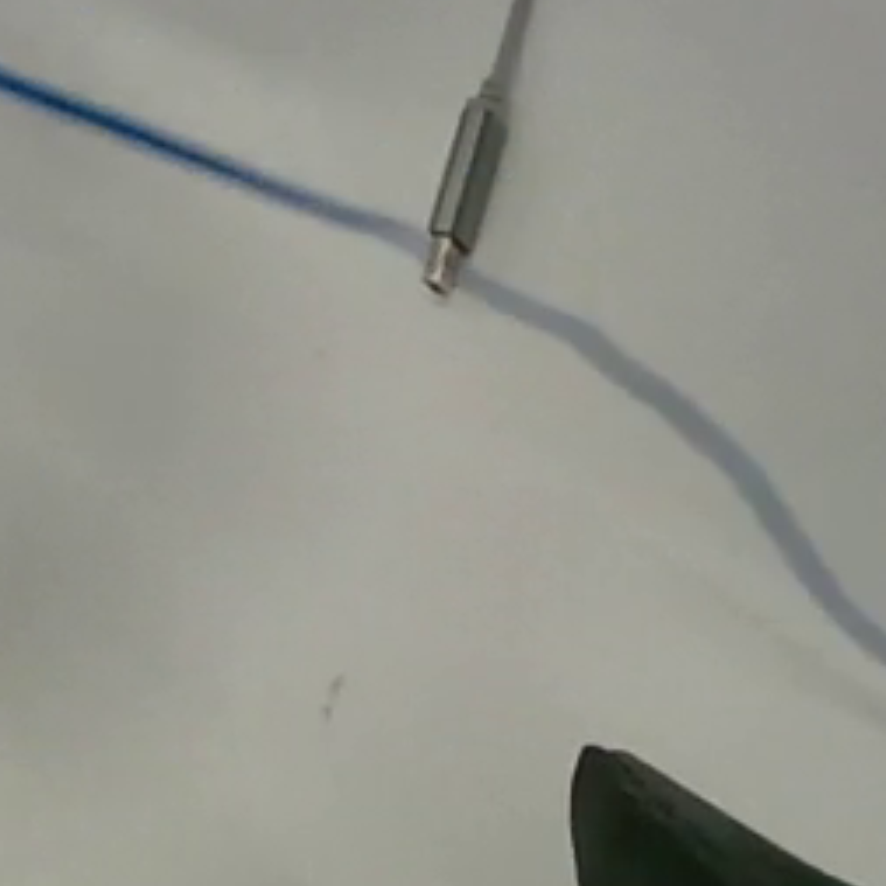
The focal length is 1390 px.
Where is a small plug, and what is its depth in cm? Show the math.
Pixel: (467, 176)
Endpoints: (437, 291), (493, 96)
Size in the image = sqrt((493 - 437)**2 + (291 - 96)**2) = 203 px
Real size ~ 4.9 cm
Distance from the camera = focal length * real size / size in the image = 1390 * 4.9 / 203 = 33.6 cm
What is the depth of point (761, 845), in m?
0.113
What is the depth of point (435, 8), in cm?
37.3
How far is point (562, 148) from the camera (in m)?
0.341
